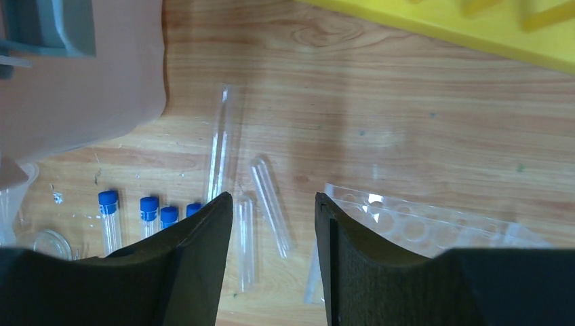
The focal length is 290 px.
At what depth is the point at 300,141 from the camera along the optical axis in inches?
8.12

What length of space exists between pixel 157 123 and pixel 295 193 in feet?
0.383

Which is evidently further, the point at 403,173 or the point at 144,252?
the point at 403,173

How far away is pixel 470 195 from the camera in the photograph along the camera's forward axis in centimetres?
19.5

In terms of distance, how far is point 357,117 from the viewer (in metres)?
0.197

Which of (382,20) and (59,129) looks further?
(382,20)

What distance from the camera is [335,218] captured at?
10.4 centimetres

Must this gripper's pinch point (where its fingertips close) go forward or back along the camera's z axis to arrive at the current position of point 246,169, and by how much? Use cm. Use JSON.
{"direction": "forward", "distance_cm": 6.8}

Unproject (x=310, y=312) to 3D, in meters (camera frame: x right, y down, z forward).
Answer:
(0.021, 0.122, 0.233)

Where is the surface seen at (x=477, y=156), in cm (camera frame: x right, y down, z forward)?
(12.6, -0.3, 19.0)

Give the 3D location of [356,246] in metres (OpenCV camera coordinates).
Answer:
(0.019, 0.023, 0.079)

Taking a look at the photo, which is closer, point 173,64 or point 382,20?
point 382,20

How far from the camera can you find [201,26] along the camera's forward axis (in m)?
0.200

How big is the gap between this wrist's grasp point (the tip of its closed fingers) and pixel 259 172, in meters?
0.069

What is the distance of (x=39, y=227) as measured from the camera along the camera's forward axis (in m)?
0.259

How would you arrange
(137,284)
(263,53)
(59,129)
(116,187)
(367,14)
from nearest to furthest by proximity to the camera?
(137,284)
(59,129)
(367,14)
(263,53)
(116,187)

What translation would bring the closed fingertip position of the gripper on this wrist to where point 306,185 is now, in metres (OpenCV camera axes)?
(0.022, -0.002, 0.063)

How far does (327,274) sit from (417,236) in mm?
127

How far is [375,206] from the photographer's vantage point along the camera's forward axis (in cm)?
20.7

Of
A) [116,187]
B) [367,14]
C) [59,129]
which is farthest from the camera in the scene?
[116,187]

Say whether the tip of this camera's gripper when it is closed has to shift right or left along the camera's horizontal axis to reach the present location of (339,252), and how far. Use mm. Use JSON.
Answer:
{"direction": "right", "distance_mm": 22}

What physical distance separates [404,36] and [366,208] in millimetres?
116

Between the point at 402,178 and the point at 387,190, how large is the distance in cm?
1.3

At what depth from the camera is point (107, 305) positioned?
50 mm

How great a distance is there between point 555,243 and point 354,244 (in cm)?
20.0

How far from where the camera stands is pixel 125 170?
0.765ft

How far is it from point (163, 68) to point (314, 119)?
0.378 feet
